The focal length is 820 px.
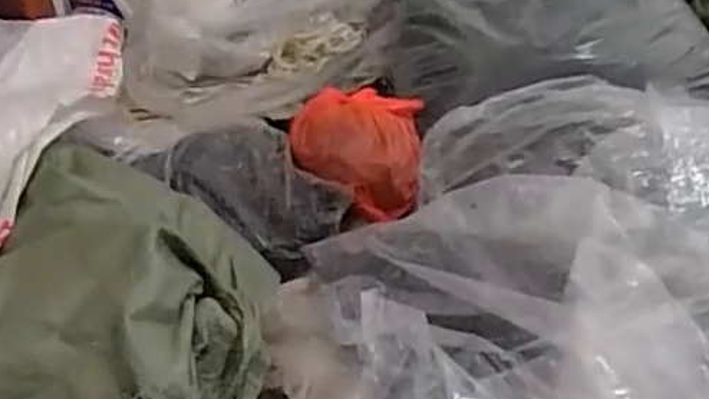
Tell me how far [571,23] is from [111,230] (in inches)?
27.23

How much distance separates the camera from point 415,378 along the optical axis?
0.69 m

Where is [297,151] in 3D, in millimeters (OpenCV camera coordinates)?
(-74, -60, 1044)

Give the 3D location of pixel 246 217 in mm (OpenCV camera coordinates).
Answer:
(-144, 24, 1070)

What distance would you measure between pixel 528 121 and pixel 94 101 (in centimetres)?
55.6

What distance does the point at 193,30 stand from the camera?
131.9 centimetres

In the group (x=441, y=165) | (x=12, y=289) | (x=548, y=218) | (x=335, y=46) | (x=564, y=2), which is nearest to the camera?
(x=12, y=289)

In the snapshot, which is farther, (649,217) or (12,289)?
(649,217)

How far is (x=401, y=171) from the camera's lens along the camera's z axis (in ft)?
3.40

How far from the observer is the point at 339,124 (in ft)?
3.35

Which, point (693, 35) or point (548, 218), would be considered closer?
point (548, 218)

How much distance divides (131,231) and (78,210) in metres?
0.14

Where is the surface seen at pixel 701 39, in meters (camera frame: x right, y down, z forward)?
(0.486, -0.224, 1.203)

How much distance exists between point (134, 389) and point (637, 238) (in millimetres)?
534

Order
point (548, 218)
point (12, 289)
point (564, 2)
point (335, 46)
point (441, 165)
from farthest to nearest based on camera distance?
point (335, 46) > point (564, 2) > point (441, 165) > point (548, 218) > point (12, 289)

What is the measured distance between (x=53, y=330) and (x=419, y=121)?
580 millimetres

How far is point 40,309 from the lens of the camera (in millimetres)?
768

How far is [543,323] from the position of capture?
0.75m

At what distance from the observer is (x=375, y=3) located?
1325 millimetres

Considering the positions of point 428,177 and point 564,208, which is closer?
point 564,208

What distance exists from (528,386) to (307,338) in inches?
9.45

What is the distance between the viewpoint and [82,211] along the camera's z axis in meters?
0.91

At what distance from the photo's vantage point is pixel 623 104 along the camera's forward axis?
40.75 inches
